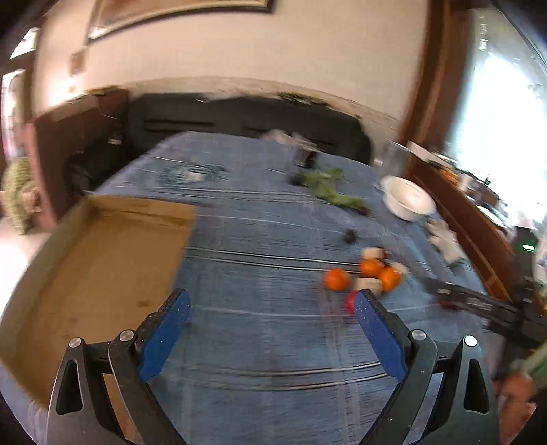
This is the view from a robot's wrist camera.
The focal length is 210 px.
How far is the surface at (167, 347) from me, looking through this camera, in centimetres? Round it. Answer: ~8 cm
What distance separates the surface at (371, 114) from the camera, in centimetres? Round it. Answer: ~133 cm
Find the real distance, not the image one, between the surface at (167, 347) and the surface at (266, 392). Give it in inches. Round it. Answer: ~5 in
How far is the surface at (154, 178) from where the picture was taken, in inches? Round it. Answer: ~15 in
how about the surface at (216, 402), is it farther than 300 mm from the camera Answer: nope
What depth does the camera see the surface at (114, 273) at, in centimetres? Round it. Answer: ~20 cm
